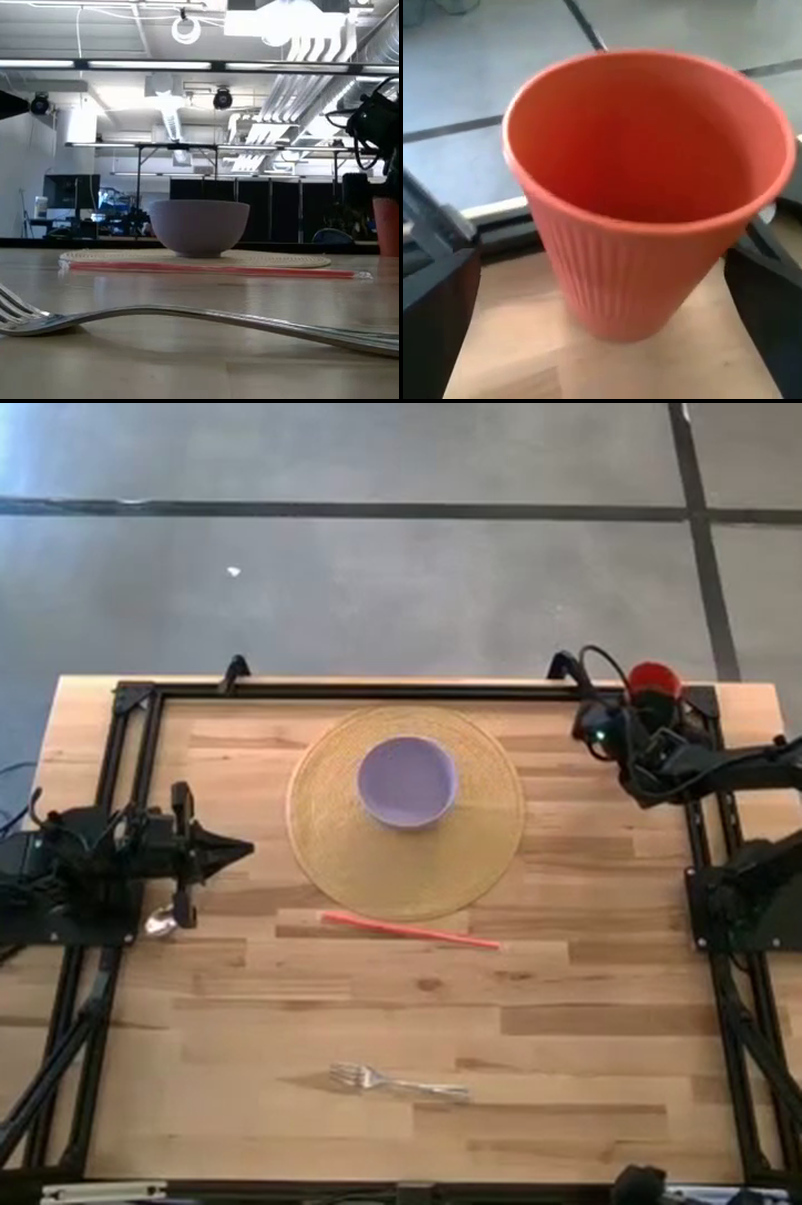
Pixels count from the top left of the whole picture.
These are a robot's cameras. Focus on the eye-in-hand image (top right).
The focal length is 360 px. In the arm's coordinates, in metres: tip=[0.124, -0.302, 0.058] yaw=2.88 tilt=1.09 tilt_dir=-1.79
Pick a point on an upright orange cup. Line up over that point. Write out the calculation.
Upright orange cup: at (648, 183)
Spot straight below the gripper: (609, 302)
Gap right in the image: about 0.019 m
Gap up in the image: about 0.048 m
Image right, in the arm's axes = (cos(yaw), sin(yaw)) = (cos(2.88), sin(2.88)) = (-0.966, 0.259)
Image up, in the arm's axes = (-sin(yaw), cos(yaw)) = (-0.259, -0.966)
Move = gap right * image right + gap up * image up = 0.019 * (-0.966, 0.259) + 0.048 * (-0.259, -0.966) = (-0.031, -0.041) m
Goal = tip + move = (0.124, -0.302) + (-0.031, -0.041) = (0.093, -0.343) m
Length of the move = sqrt((-0.031)^2 + (-0.041)^2) = 0.051 m
Lined up before moving (within 0.02 m)? 0.051 >= 0.02, so no
